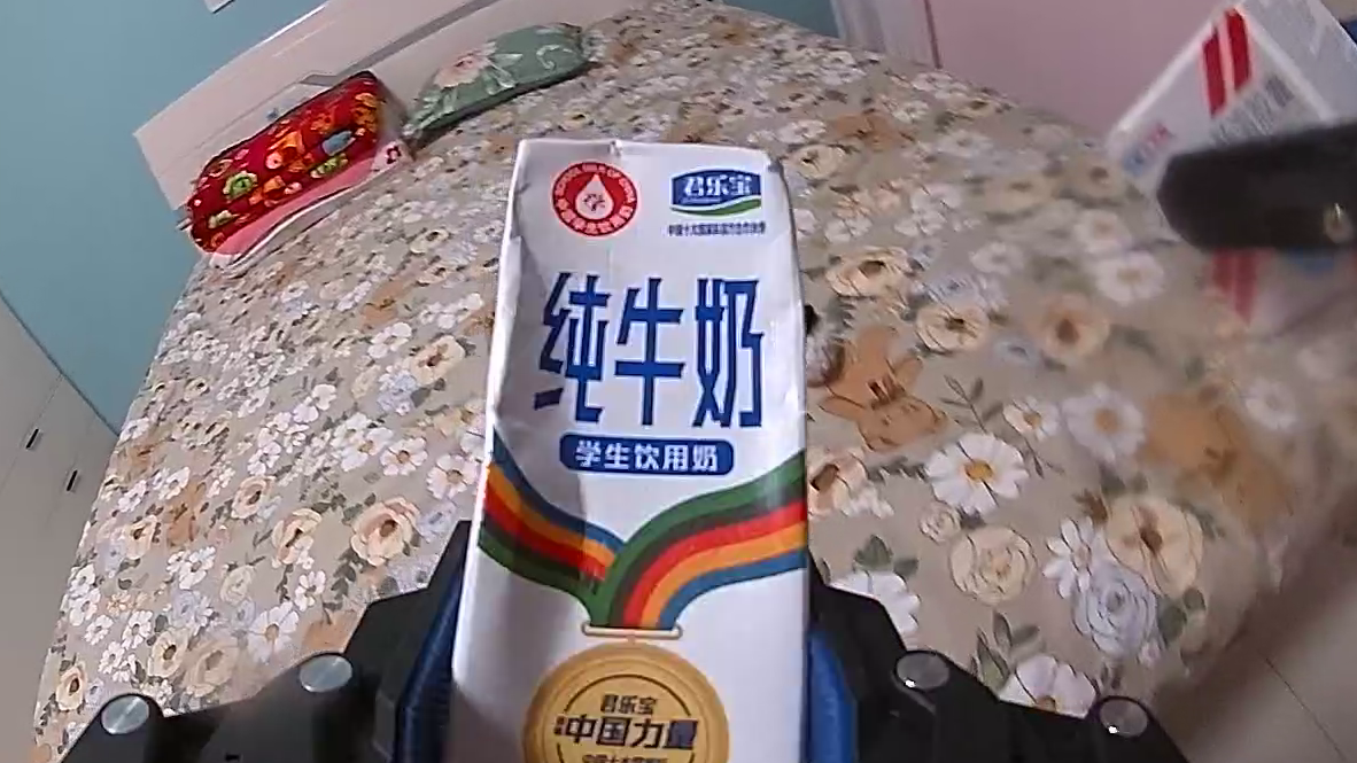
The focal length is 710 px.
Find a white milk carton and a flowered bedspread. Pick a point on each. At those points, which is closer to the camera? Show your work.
White milk carton: pixel (633, 620), depth ≈ 8.9 cm
Flowered bedspread: pixel (1060, 465), depth ≈ 47.3 cm
Compare the depths: 8.9 < 47.3
Closer to the camera: white milk carton
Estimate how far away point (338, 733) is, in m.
0.067
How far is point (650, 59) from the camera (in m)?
1.617
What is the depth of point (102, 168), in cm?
179.0
